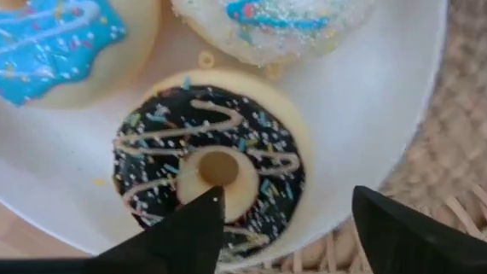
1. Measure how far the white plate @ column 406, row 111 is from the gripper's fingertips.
6 centimeters.
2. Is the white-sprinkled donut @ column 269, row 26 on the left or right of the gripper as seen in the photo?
Left.
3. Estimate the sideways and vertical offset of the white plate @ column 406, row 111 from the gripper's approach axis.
Right: 5 centimeters / up: 3 centimeters.
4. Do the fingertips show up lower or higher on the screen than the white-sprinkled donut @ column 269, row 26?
Lower.
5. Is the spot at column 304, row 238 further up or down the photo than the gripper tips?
Down.
